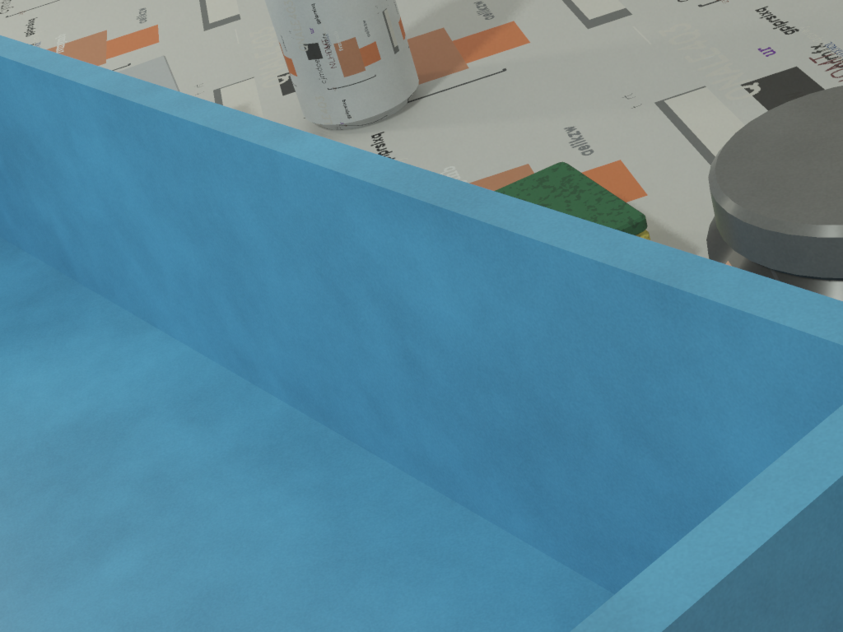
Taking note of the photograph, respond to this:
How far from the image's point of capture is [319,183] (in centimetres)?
41.8

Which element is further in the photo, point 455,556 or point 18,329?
point 18,329

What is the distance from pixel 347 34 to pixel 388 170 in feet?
1.07

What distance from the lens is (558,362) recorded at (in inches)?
14.35

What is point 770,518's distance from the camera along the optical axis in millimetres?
243

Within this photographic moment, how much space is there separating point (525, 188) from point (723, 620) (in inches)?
13.44

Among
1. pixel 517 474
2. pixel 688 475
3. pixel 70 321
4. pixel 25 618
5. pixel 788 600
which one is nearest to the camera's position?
pixel 788 600

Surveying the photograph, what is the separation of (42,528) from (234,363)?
0.311ft

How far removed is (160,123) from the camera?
1.605ft

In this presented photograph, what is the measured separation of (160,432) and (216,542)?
7.8 cm

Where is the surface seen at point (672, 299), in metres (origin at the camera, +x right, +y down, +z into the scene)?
(0.053, -0.004, 0.313)

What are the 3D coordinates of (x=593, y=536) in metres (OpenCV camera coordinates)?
(0.047, 0.060, 0.399)

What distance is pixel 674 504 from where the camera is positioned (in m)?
0.36

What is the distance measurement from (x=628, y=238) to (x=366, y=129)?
0.41 metres

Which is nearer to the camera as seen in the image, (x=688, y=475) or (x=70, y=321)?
(x=688, y=475)

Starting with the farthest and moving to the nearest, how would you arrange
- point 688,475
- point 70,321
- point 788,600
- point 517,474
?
point 70,321, point 517,474, point 688,475, point 788,600

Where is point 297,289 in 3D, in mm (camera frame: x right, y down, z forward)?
(-40, -9, 470)

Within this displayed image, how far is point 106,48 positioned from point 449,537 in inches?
23.95

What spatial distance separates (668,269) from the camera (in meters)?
0.32

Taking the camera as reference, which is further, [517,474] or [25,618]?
[25,618]

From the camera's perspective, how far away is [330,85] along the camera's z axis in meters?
0.72

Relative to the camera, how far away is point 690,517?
0.35 m

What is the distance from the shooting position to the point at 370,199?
1.307 feet
